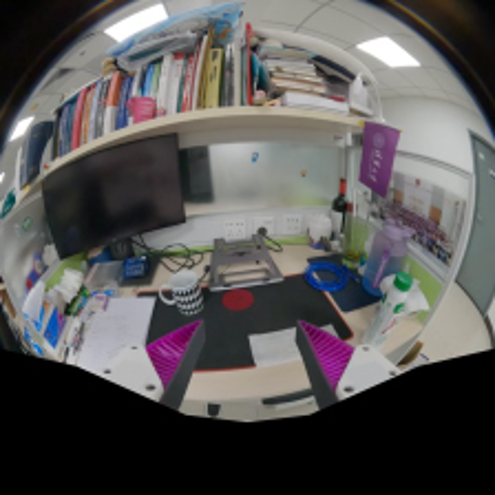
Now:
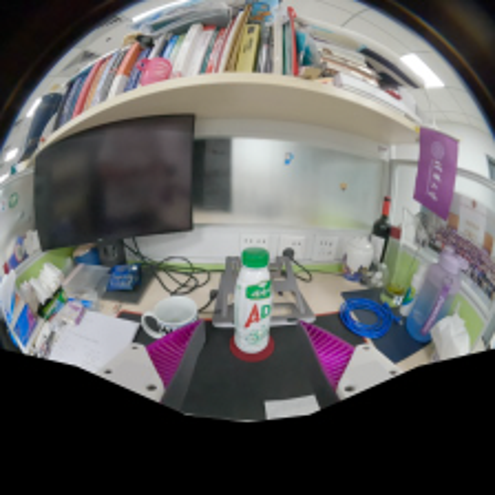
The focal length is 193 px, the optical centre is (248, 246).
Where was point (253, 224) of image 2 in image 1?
[232, 211]
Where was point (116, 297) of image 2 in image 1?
[132, 283]
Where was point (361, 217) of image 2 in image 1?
[324, 195]
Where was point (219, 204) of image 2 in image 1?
[205, 197]
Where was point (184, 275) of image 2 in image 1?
[183, 257]
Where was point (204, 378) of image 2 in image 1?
[207, 326]
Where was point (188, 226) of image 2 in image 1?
[182, 219]
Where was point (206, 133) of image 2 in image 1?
[187, 145]
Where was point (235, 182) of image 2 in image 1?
[214, 180]
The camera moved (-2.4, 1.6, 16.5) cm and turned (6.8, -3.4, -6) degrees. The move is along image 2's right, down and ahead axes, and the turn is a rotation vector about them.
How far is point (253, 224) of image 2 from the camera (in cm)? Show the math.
Same point in image 1: (232, 211)
Lens distortion: small
Without the rotation = (232, 211) rotated by (-6.8, 3.4, 6) degrees = (246, 233)
Parallax in y = 233 - 224 = 9 px, too small to triangulate
Estimated depth ~ 59.3 cm
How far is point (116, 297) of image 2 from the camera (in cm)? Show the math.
Same point in image 1: (132, 283)
Lens distortion: too large to triangulate
Estimated depth ~ 43.2 cm
